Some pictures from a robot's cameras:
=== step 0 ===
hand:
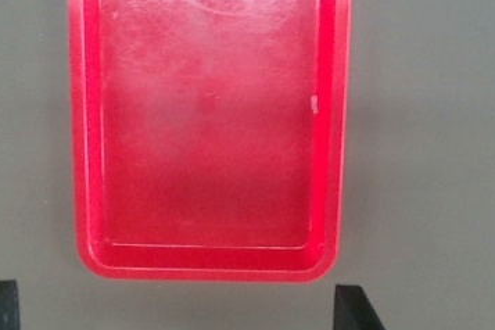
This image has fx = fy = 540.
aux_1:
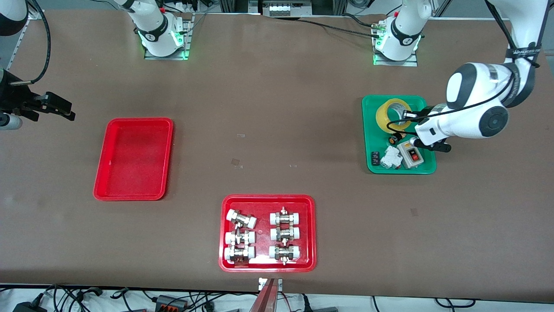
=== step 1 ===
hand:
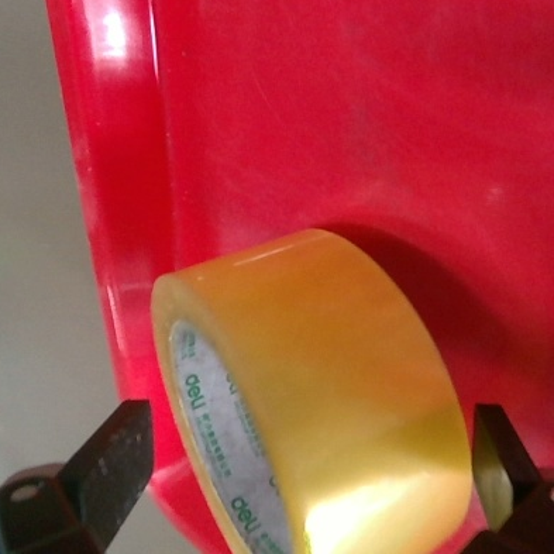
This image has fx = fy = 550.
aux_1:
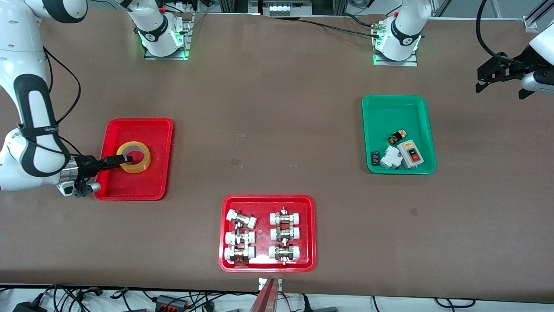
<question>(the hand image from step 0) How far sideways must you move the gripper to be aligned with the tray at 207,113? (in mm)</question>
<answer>5 mm right</answer>
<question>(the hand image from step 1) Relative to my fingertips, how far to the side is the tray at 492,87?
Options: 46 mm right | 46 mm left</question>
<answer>46 mm right</answer>
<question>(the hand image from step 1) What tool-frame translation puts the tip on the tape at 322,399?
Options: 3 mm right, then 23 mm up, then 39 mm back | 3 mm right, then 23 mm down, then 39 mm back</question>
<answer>3 mm right, then 23 mm up, then 39 mm back</answer>
